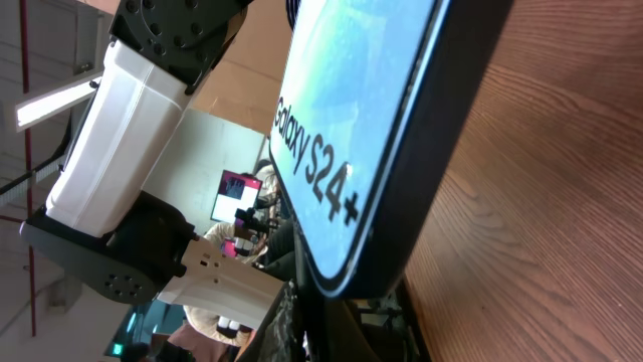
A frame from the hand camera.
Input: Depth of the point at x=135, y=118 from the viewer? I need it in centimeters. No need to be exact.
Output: 23 cm
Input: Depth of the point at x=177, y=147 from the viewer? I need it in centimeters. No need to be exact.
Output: 360 cm
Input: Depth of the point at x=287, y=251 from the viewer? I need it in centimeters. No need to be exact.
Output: 192 cm
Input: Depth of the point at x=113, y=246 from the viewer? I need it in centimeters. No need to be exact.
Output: 29 cm
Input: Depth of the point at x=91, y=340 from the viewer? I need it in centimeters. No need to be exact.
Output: 367 cm
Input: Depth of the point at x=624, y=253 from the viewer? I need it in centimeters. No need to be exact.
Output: 26 cm
